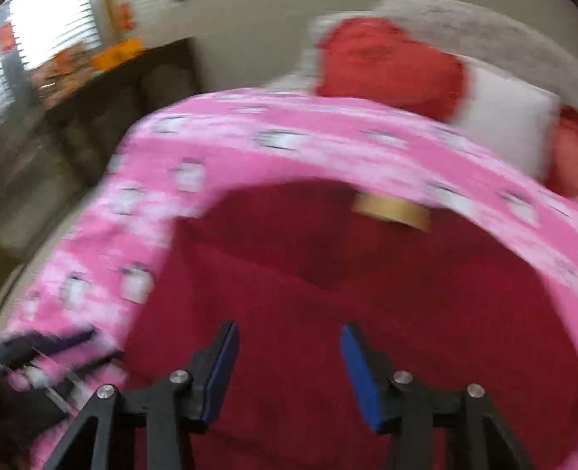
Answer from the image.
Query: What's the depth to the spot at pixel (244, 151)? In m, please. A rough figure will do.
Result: Maybe 0.26 meters.
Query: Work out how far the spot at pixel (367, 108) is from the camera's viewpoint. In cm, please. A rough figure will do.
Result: 33 centimeters, roughly.
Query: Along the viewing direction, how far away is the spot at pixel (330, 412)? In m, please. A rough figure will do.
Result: Depth: 0.13 meters.
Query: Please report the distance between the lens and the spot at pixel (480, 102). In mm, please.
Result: It's 419 millimeters away.
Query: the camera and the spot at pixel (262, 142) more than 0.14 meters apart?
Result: yes
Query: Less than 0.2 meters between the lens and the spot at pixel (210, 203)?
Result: no
